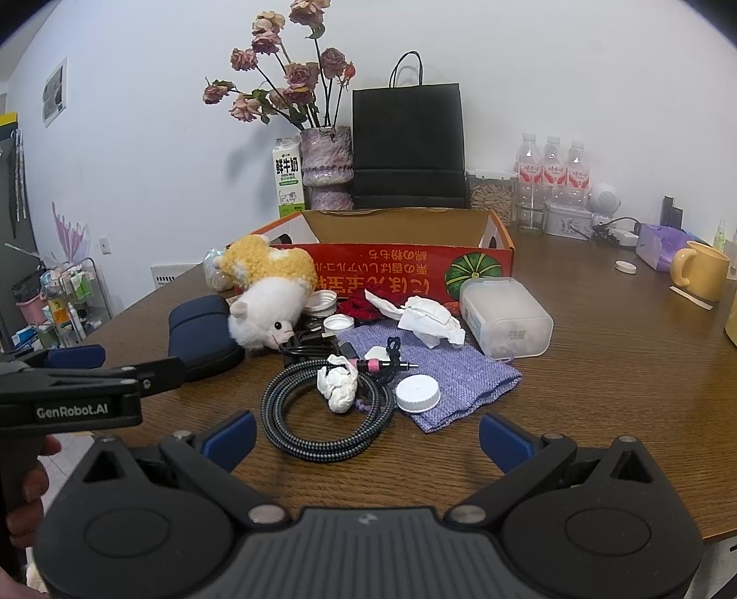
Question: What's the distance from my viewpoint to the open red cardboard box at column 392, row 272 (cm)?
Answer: About 35.8 cm.

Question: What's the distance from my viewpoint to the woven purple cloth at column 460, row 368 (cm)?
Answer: About 26.0 cm.

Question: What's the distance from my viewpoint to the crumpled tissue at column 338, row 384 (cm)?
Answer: About 23.0 cm.

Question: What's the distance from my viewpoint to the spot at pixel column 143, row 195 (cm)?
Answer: About 109.4 cm.

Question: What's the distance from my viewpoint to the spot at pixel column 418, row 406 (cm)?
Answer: About 21.9 cm.

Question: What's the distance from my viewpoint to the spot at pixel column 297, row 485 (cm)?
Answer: About 18.6 cm.

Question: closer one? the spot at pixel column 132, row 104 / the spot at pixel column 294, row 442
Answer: The closer one is the spot at pixel column 294, row 442.

